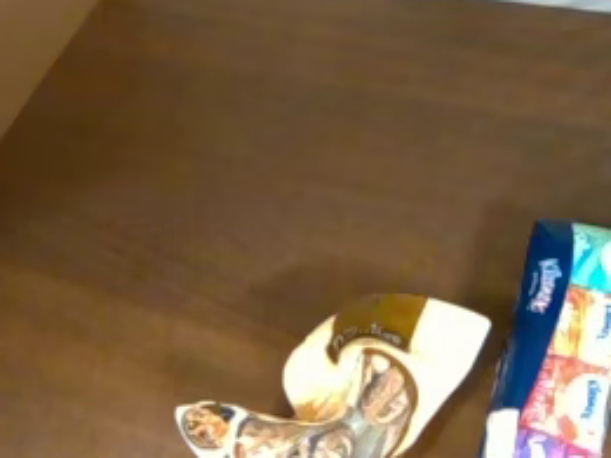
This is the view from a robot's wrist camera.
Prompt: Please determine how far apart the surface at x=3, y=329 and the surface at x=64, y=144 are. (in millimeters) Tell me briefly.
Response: The surface at x=3, y=329 and the surface at x=64, y=144 sit about 203 mm from each other.

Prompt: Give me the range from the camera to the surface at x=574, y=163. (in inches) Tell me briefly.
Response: The distance from the camera to the surface at x=574, y=163 is 25.8 in.

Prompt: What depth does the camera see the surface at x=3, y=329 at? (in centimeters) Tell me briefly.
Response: Seen from the camera, the surface at x=3, y=329 lies at a depth of 63.5 cm.

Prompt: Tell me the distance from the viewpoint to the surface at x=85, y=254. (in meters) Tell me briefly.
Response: Measured from the camera, the surface at x=85, y=254 is 0.668 m away.

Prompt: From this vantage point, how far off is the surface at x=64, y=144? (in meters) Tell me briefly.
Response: From where the picture was taken, the surface at x=64, y=144 is about 0.745 m away.

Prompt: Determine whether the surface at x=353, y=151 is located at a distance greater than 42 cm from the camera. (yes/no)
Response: yes

